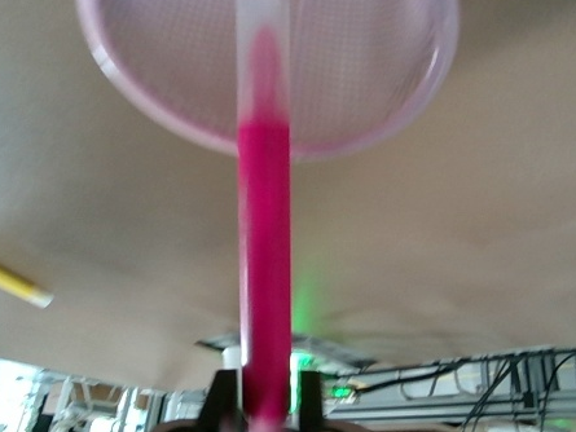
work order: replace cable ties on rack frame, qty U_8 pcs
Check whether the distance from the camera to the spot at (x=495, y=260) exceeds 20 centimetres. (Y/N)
Y
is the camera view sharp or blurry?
a bit blurry
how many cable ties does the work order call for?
the work order calls for U_8 pcs of cable ties.
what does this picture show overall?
a bright pink stick-like object runs up the middle in front of a round, pale pink mesh-like thing, with a beige surface behind and cables and metal framing along the bottom.
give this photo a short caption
pink stick over a beige surface
